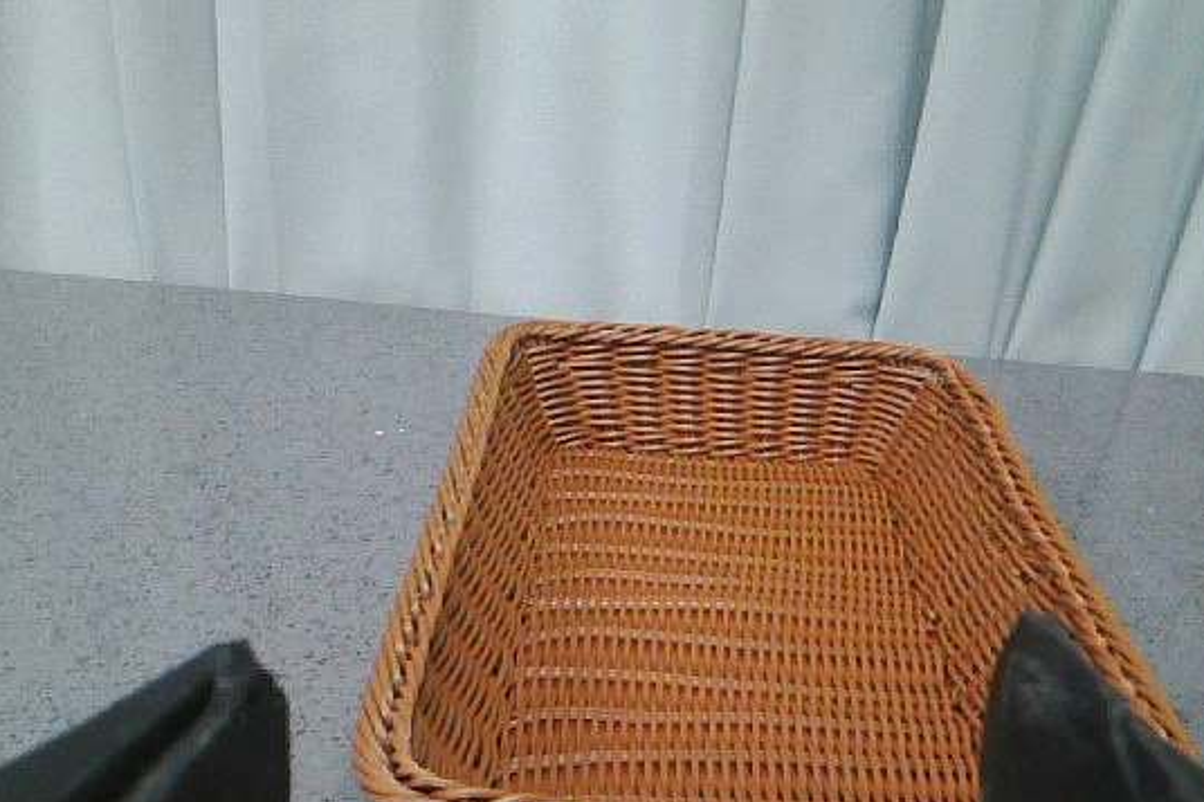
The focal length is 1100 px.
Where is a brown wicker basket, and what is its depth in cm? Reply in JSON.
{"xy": [724, 571], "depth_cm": 48.0}
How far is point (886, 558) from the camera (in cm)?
49.9
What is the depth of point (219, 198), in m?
0.694
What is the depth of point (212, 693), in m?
0.088
